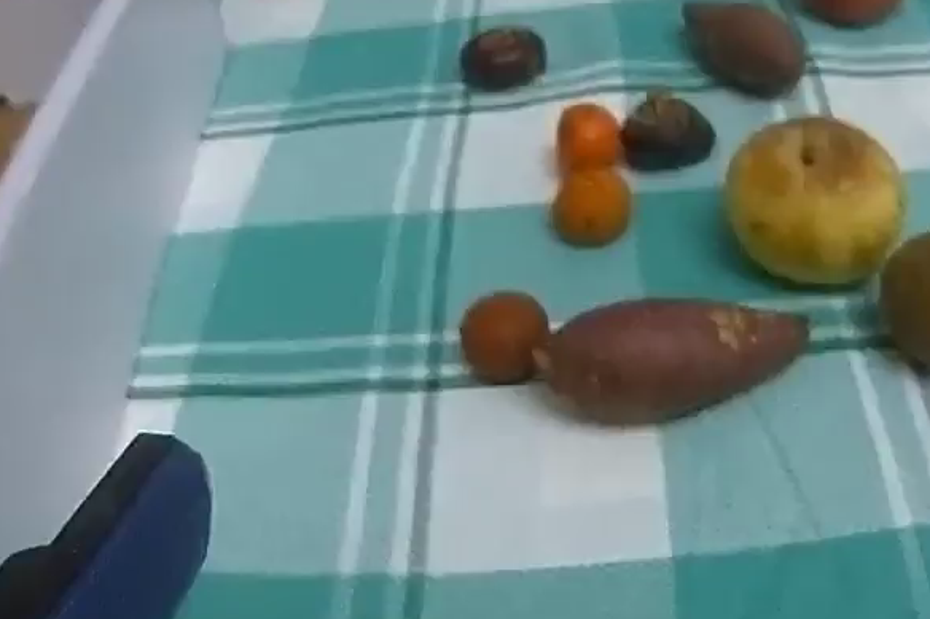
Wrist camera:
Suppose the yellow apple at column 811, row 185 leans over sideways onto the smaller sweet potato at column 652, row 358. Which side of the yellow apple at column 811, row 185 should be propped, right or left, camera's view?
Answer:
left
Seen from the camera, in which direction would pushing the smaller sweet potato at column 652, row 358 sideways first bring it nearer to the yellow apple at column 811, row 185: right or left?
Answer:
right
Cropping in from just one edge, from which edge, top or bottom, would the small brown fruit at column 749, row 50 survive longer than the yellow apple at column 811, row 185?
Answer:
bottom
